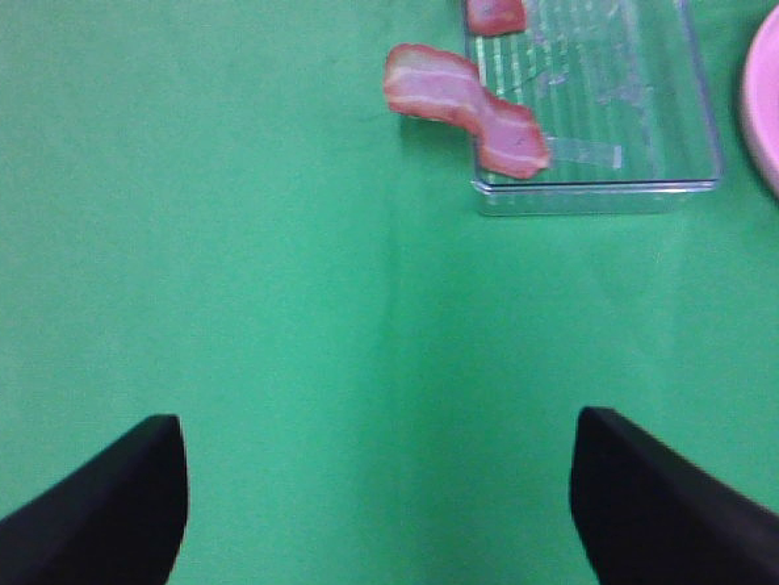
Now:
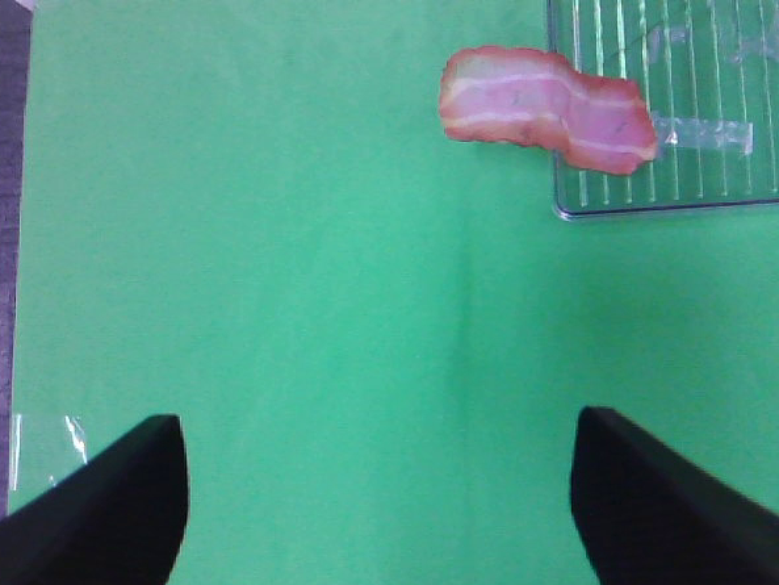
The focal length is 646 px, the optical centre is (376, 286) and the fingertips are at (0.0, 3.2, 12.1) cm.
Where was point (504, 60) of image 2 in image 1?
[434, 58]
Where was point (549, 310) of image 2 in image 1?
[469, 291]
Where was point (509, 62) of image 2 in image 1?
[437, 60]
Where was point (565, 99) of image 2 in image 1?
[479, 103]
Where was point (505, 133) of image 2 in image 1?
[436, 113]
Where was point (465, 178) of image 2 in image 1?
[391, 176]
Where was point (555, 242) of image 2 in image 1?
[471, 232]
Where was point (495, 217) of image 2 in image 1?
[418, 209]
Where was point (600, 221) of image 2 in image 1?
[509, 214]
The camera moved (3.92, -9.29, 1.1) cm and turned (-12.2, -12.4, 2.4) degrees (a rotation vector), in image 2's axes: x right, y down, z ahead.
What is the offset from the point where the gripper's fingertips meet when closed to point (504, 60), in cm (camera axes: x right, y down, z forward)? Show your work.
Match in image 1: (434, 58)
Lens distortion: small
With the camera's turn undone = (434, 58) rotated by (12.2, 12.4, -2.4) degrees = (581, -134)
Parallax in y = -134 - 60 = -194 px
Pixels from centre = -134 - 286 = -420 px
Depth = (focal length * move down - pixels from centre * move ahead) / parallax = (646 * (-9.29) - (-420) * 1.1) / (-194) = (-6001.34 - (-462)) / (-194) = -5539.34 / (-194) = 28.6 cm
Right of the camera = (x - centre x) * depth / focal length = (504 - 376) * 28.6 / 646 = 5.7 cm
Down from the camera = (y - centre y) * depth / focal length = (60 - 286) * 28.6 / 646 = -10.0 cm
From the fingertips = (right, down, depth) - fingertips = (5.7, -10.0, 28.6) - (0.0, 3.2, 12.1) = (5.7, -13.2, 16.5) cm
Between the fingers? no
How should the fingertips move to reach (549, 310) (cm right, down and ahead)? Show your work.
Match in image 1: (469, 291)
Lens distortion: small
With the camera's turn undone = (469, 291) rotated by (12.2, 12.4, -2.4) degrees = (620, 140)
Parallax in y = 140 - 310 = -170 px
Pixels from centre = 140 - 286 = -146 px
Depth = (focal length * move down - pixels from centre * move ahead) / parallax = (646 * (-9.29) - (-146) * 1.1) / (-170) = (-6001.34 - (-160.6)) / (-170) = -5840.74 / (-170) = 34.4 cm
Right of the camera = (x - centre x) * depth / focal length = (549 - 376) * 34.4 / 646 = 9.2 cm
Down from the camera = (y - centre y) * depth / focal length = (310 - 286) * 34.4 / 646 = 1.3 cm
From the fingertips = (right, down, depth) - fingertips = (9.2, 1.3, 34.4) - (0.0, 3.2, 12.1) = (9.2, -1.9, 22.3) cm
Between the fingers? no
